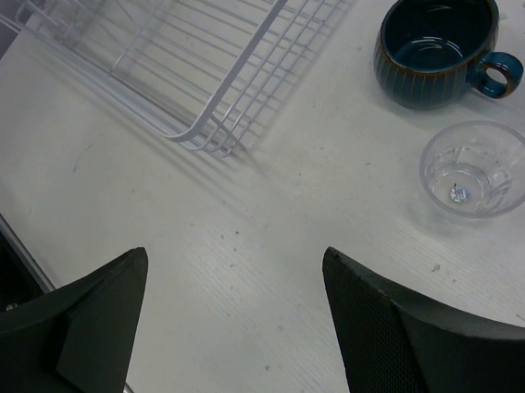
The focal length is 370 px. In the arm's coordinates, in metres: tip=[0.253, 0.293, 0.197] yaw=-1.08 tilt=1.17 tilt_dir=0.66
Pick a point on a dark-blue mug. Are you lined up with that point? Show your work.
Dark-blue mug: pixel (437, 38)
Spot straight below the gripper: (314, 277)
Offset right in the image ≈ 0.117 m
Offset up in the image ≈ 0.191 m
Image right, in the arm's axes = (cos(yaw), sin(yaw)) = (cos(-1.08), sin(-1.08)) = (0.471, -0.882)
Image up, in the arm's axes = (-sin(yaw), cos(yaw)) = (0.882, 0.471)
Move = offset right * image right + offset up * image up = 0.117 * (0.471, -0.882) + 0.191 * (0.882, 0.471) = (0.224, -0.013) m
New position = tip + move = (0.253, 0.293) + (0.224, -0.013) = (0.477, 0.280) m
Distance to move = sqrt(0.224^2 + (-0.013)^2) = 0.224 m
Lined up (within 0.02 m)? 0.224 >= 0.02, so no
